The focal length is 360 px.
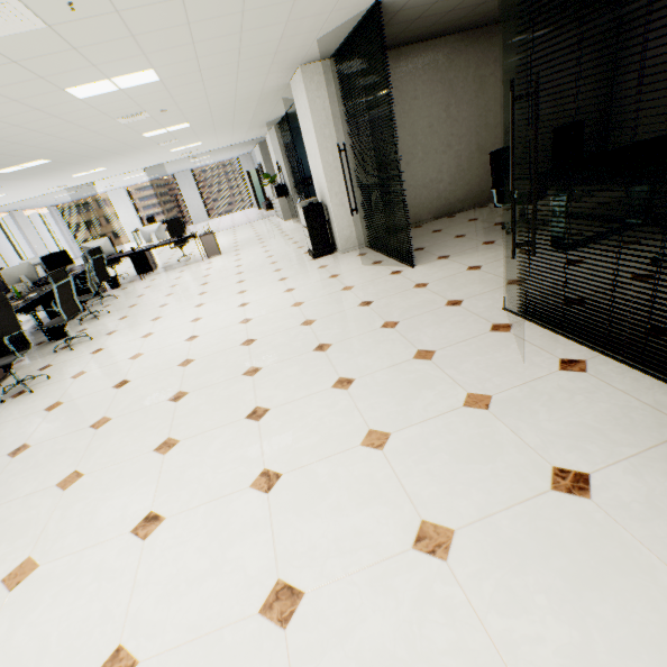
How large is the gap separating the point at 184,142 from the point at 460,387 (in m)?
10.8

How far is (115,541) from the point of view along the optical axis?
2.08 m

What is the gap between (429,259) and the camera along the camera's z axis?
5.40 m

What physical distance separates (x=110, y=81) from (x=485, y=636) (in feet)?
18.9

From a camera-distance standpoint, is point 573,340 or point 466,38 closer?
point 573,340

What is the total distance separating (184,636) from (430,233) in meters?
6.63

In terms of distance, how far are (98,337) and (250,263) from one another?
3.51m

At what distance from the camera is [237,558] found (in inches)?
71.3

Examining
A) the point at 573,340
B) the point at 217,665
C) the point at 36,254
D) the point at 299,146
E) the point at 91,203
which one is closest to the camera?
the point at 217,665

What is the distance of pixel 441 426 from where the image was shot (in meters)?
2.32

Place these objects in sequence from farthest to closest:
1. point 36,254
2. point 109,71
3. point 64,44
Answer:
point 36,254 → point 109,71 → point 64,44

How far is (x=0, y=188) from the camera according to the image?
9.24 m

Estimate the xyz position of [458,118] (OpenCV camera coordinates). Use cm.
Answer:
(239, -410, 705)

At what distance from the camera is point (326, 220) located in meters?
6.91

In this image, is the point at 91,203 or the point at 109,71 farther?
the point at 91,203

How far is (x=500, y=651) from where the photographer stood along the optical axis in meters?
1.27

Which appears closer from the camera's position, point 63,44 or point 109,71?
point 63,44

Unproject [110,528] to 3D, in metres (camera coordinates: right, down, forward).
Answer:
(-1.39, 1.22, 2.18)

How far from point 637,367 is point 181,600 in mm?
3013

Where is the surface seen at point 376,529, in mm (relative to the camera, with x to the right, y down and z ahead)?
(217, 990, 1787)

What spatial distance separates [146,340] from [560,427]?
5.09 meters

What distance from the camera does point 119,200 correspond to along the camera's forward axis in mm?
21350

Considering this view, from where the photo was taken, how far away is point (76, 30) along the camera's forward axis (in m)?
2.85
